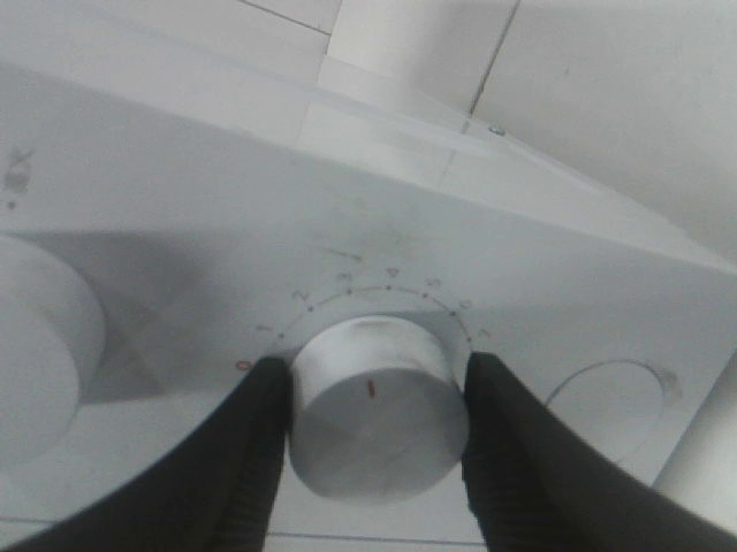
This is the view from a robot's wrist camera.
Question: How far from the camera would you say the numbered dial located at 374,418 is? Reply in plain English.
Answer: 0.101 metres, roughly.

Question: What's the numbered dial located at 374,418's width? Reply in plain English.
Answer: Probably around 0.032 metres.

